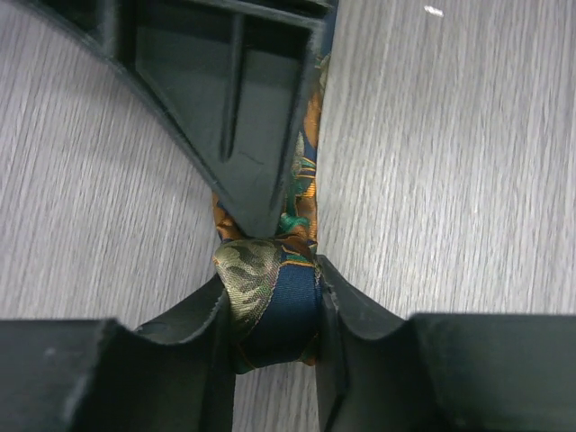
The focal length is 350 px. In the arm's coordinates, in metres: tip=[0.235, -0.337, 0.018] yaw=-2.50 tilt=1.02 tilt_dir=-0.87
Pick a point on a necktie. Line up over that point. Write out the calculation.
Necktie: at (268, 274)
Spot straight below the gripper: (280, 261)
Gap right in the picture ≈ 0.001 m
Gap up in the picture ≈ -0.005 m
Picture right, in the arm's axes = (cos(yaw), sin(yaw)) = (cos(-2.50), sin(-2.50)) = (-0.801, -0.598)
Picture up, in the arm's axes = (-sin(yaw), cos(yaw)) = (0.598, -0.801)
Move = gap right × picture right + gap up × picture up = 0.001 × (-0.801, -0.598) + (-0.005) × (0.598, -0.801) = (-0.004, 0.003) m
Target = tip + move = (0.235, -0.337) + (-0.004, 0.003) = (0.231, -0.334) m
Length of the move = √((-0.004)² + 0.003²) = 0.005 m
Lined up before the move (within 0.02 m)? 0.005 < 0.02, so yes
